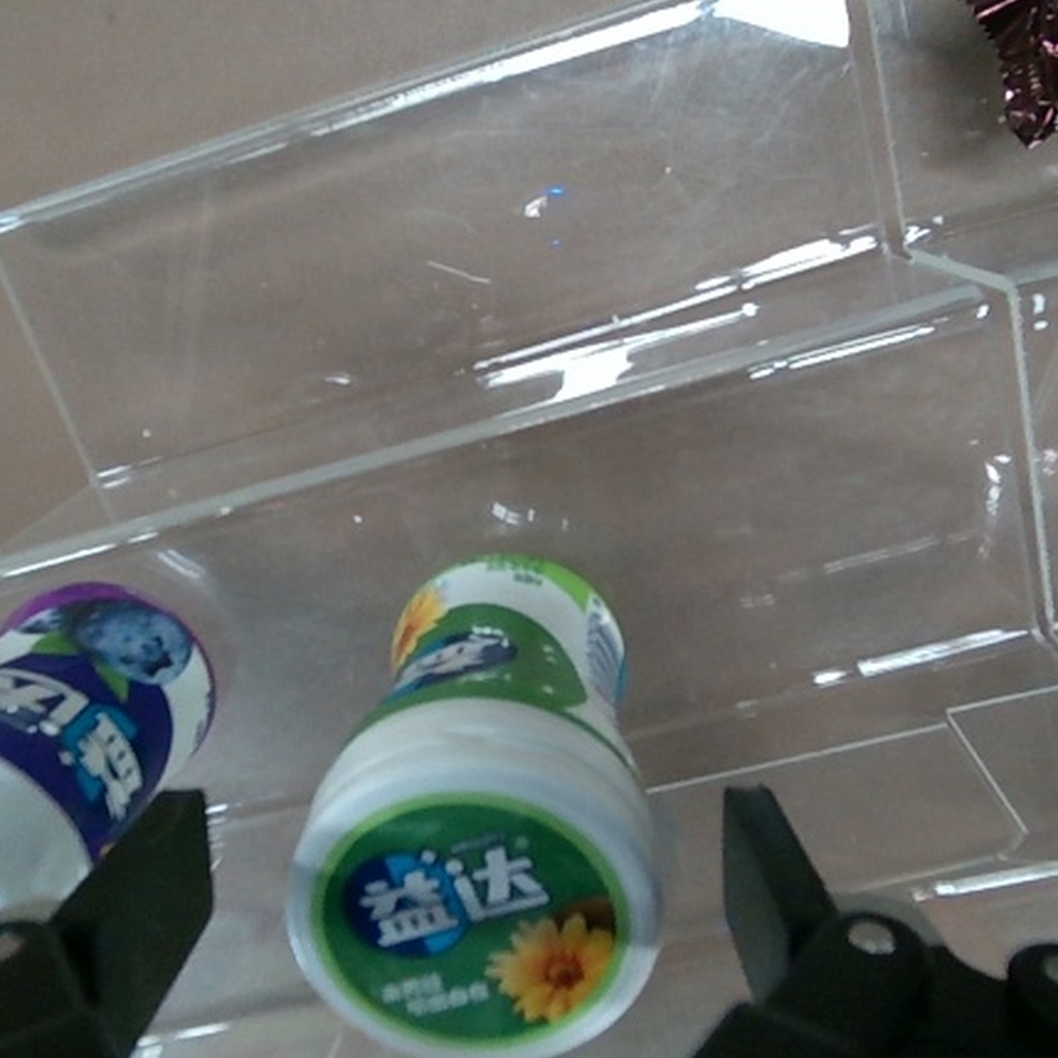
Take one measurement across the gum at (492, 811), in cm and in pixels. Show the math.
True span ≈ 5.0 cm
Endpoints: (309, 811), (649, 811)
Apparent span = 649 - 309 = 340 px
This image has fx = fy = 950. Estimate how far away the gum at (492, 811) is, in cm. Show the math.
Distance = focal length × true span / apparent span = 950 × 5.0 / 340 = 14.0 cm
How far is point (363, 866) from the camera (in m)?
0.134
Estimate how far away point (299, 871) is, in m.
0.137
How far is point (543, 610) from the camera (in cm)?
18.8
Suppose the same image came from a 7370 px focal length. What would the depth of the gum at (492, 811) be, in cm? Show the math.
Distance = focal length × true span / apparent span = 7370 × 5.0 / 340 = 108.4 cm
